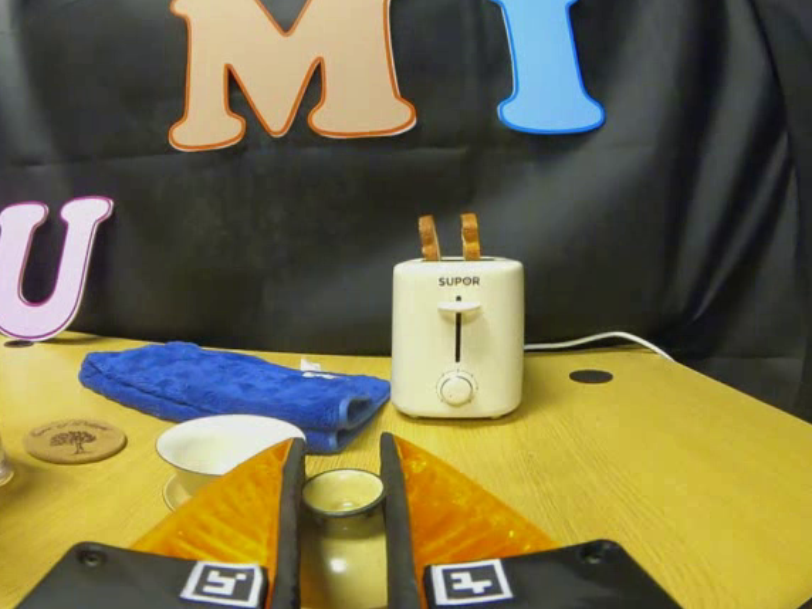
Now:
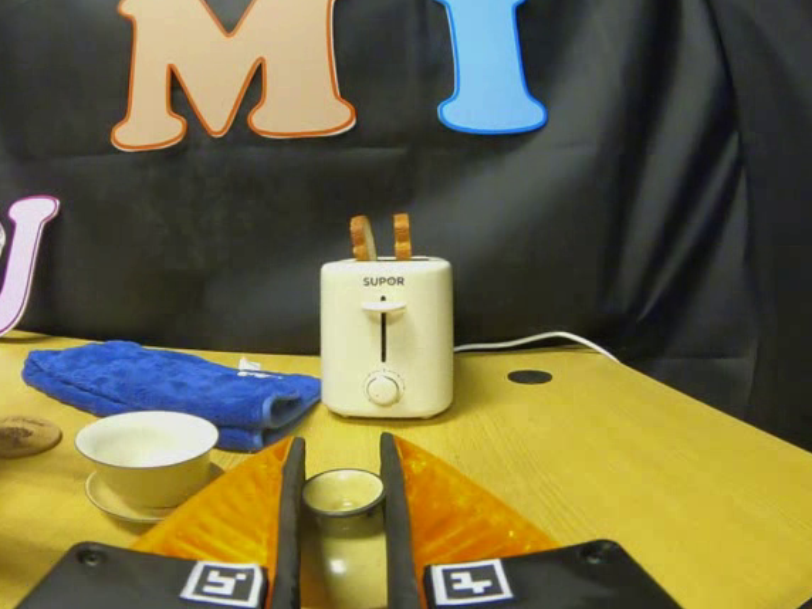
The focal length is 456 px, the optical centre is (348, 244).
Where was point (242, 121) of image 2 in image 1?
[302, 121]
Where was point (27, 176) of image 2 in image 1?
[79, 177]
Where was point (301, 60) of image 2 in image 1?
[360, 59]
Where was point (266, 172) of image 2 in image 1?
[327, 172]
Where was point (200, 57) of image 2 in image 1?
[258, 57]
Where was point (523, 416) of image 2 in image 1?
[589, 415]
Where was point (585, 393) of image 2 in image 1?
[644, 392]
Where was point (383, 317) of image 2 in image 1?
[458, 317]
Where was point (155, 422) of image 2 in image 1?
[237, 425]
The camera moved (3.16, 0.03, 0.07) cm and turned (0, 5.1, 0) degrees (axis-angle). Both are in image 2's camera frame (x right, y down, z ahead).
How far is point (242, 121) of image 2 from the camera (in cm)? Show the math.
Same point in image 1: (302, 121)
Lens distortion: too large to triangulate
Depth ≈ 65.2 cm
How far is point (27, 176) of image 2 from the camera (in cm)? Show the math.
Same point in image 1: (79, 177)
Lens distortion: too large to triangulate
Depth ≈ 66.2 cm
